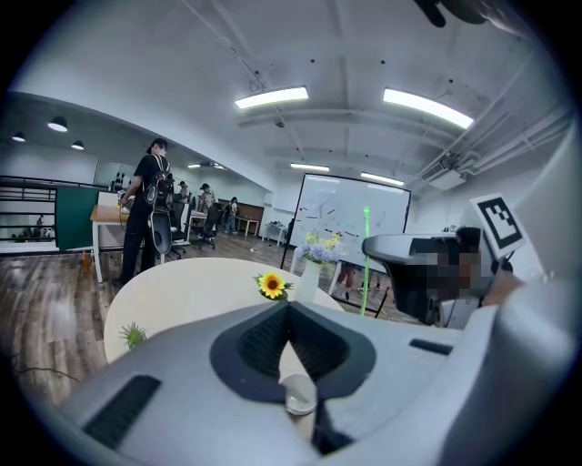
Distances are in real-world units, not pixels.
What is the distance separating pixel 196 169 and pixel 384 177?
6125mm

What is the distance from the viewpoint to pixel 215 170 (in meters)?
4.57

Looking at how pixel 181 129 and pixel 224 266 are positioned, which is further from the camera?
pixel 181 129

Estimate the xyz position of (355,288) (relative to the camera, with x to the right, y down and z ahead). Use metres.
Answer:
(1.399, 1.200, 2.655)

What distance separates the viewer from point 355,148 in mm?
3072

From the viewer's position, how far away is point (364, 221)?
4.156ft

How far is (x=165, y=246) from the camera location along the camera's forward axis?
116.0 cm

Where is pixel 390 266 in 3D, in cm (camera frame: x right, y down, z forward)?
(11.4, 3.8, 13.2)

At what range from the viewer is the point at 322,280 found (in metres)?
2.85

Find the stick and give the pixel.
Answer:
[366,265]

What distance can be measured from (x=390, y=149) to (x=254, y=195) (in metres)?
4.45

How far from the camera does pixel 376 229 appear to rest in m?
1.22

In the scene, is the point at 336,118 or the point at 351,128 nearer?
the point at 336,118

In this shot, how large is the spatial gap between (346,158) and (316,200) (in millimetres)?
2940

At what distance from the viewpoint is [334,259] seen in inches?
18.41

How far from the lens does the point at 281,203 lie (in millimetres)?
4882

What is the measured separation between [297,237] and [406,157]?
356.1cm

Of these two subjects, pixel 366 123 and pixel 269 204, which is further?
pixel 269 204
